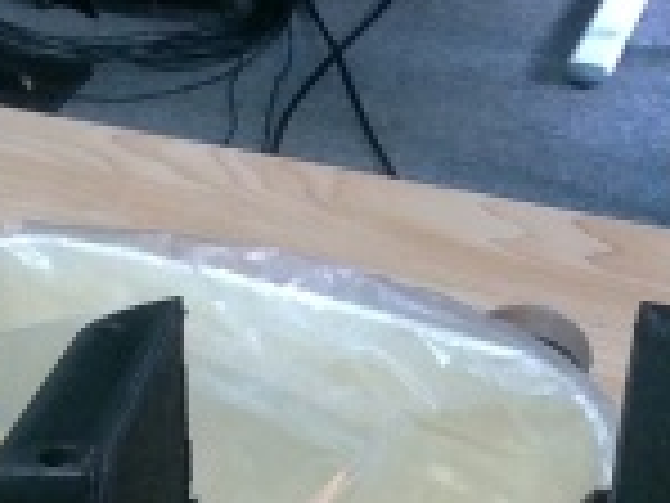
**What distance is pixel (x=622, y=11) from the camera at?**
Roughly 1.64m from the viewpoint.

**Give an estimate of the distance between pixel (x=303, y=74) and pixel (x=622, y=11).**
About 0.53m, straight-line.

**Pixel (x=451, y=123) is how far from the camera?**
About 1.53m from the camera.

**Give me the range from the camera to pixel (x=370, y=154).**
Depth: 1.49m.

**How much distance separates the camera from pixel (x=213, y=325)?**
That's 0.21m.

